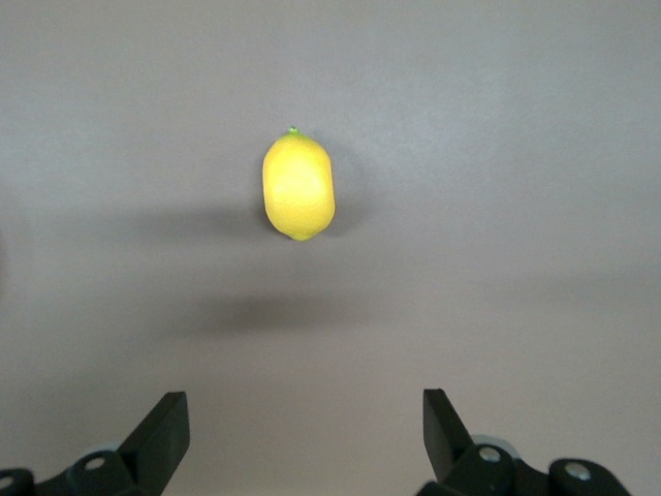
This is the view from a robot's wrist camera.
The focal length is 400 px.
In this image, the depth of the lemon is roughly 0.309 m.
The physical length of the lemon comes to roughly 0.099 m.
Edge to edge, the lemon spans 0.055 m.
